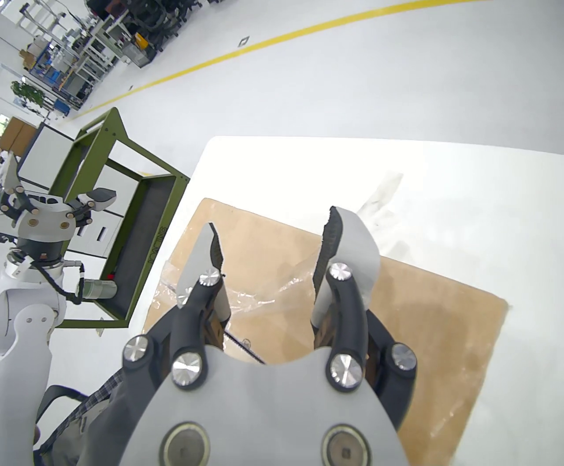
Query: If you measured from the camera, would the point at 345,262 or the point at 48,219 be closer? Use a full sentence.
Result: When the point at 345,262 and the point at 48,219 are compared by distance to the camera, the closer is the point at 345,262.
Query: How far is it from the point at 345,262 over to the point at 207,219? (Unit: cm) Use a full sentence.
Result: The distance of the point at 345,262 from the point at 207,219 is about 21.5 cm.
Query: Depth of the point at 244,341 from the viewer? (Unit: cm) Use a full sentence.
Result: Seen from the camera, the point at 244,341 lies at a depth of 19.5 cm.
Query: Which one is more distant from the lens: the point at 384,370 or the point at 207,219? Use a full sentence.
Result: Between the point at 384,370 and the point at 207,219, the one lying at greater depth is the point at 207,219.
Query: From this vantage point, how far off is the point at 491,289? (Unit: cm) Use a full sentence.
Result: From the lens, the point at 491,289 is about 23.0 cm away.
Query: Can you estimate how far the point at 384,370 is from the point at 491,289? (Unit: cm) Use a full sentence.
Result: A string stretched from the point at 491,289 to the point at 384,370 would measure 28.5 cm.
